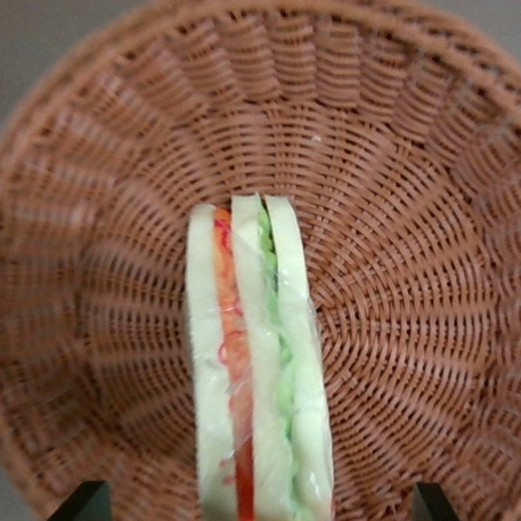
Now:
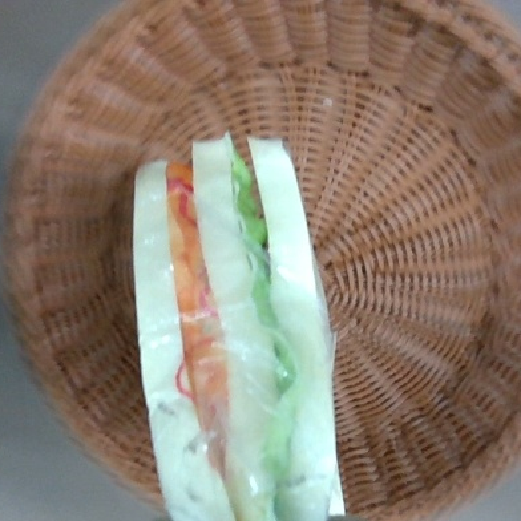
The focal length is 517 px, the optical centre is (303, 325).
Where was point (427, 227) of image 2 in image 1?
[423, 268]
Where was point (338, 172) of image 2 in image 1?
[328, 209]
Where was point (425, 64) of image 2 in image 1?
[418, 98]
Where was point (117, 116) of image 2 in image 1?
[92, 150]
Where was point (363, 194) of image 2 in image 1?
[355, 233]
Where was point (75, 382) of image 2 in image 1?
[27, 446]
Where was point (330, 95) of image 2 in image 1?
[318, 131]
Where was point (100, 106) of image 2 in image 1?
[74, 139]
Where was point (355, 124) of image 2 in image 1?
[345, 161]
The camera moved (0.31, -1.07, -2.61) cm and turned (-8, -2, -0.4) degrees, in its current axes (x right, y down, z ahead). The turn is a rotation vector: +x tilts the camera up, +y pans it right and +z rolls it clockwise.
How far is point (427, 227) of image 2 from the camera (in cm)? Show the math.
In image 1: (423, 268)
Lens distortion: small
Corrected for the turn = (423, 268) rotated by (8, 2, 0.4) degrees = (446, 193)
Shift in y = 193 - 227 = -34 px
Pixels from centre = 193 - 325 = -132 px
Depth = (focal length · move down - pixels from centre · move ahead) / shift = (517 · (-1.07) - (-132) · (-2.61)) / (-34) = (-553.19 - 344.52) / (-34) = -897.71 / (-34) = 26.4 cm
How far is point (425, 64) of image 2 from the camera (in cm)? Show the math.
In image 1: (418, 98)
Lens distortion: small
Corrected for the turn = (418, 98) rotated by (8, 2, 0.4) degrees = (449, 4)
Shift in y = 4 - 64 = -60 px
Pixels from centre = 4 - 325 = -321 px
Depth = (focal length · move down - pixels from centre · move ahead) / shift = (517 · (-1.07) - (-321) · (-2.61)) / (-60) = (-553.19 - 837.81) / (-60) = -1391 / (-60) = 23.2 cm
